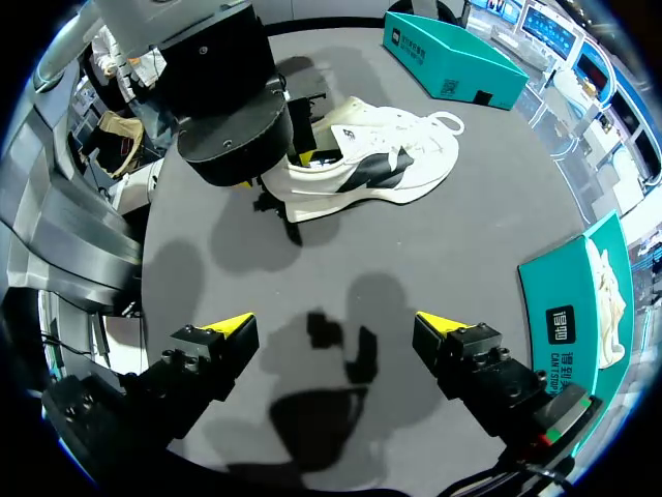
Which object has the greater depth, the white shoe at (362, 165) or the point at (339, 249)?
A) the point at (339, 249)
B) the white shoe at (362, 165)
Answer: A
Need to know the nearer one: the point at (365, 419) or the point at (440, 321).
A) the point at (365, 419)
B) the point at (440, 321)
Answer: B
Depth estimate for the point at (440, 310), please.
A) 9.7 inches
B) 5.1 inches
Answer: A
What's the distance between the point at (393, 114) and the white shoe at (362, 165)?
A) 3.4 inches
B) 6.9 inches
Answer: A
